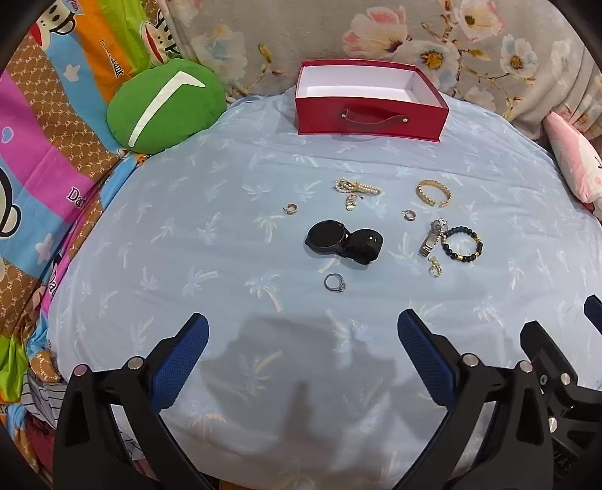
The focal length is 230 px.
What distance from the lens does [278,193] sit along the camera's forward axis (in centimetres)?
34.3

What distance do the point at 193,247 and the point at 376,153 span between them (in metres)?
0.35

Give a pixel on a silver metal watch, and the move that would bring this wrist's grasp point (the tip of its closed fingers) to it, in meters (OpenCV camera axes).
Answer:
[432, 237], offset (0.167, -0.044, 0.130)

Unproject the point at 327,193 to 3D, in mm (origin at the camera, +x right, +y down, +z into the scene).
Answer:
(39, -76, 335)

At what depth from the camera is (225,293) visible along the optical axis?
0.821ft

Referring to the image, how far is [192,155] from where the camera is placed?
46.3 centimetres

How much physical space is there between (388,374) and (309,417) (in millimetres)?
83

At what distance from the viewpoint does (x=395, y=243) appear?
0.27 m

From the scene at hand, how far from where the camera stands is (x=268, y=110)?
1.663 ft

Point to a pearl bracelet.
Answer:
(356, 186)

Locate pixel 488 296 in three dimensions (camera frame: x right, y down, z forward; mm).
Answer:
(228, 63, 208)

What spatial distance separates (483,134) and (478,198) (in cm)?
31.4

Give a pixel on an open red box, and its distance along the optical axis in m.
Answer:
(371, 112), 0.393 m

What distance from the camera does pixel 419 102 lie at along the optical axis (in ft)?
1.58

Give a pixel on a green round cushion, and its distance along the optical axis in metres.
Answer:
[165, 109], 0.462 metres

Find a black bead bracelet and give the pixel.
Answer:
(461, 244)

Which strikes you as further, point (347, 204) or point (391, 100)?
point (391, 100)

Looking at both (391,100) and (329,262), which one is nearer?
(329,262)

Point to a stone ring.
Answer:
[334,283]

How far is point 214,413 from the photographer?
0.557ft

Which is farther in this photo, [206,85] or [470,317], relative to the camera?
[206,85]

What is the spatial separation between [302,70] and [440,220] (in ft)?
1.70

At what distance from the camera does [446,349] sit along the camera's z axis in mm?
70
